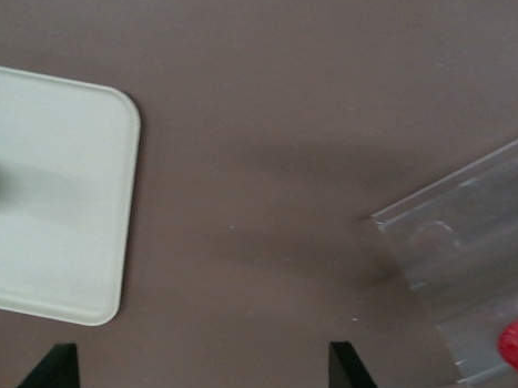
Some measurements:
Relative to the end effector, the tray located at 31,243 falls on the left.
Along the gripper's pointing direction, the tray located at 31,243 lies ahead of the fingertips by 30.5 centimeters.
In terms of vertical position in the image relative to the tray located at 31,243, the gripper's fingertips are further down.
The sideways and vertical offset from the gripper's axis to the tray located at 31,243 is 21.1 centimeters to the left and 3.4 centimeters down.
